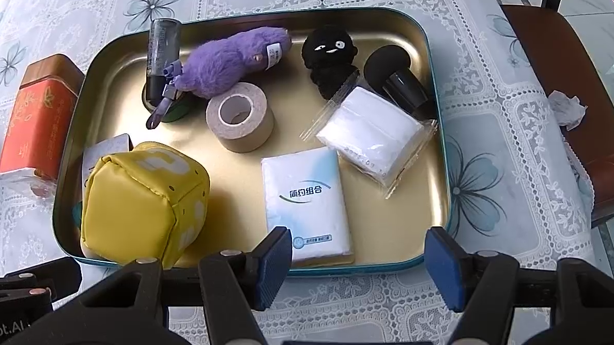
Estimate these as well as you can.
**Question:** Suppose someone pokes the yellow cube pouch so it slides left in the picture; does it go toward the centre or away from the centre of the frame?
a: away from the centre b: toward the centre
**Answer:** a: away from the centre

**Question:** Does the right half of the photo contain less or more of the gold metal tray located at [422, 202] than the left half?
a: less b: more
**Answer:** b: more

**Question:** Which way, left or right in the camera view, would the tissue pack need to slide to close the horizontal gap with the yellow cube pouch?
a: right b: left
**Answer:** b: left

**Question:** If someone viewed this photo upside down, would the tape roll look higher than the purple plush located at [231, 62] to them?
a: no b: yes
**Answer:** b: yes

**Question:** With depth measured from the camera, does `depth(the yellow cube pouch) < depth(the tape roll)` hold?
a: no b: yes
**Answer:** b: yes

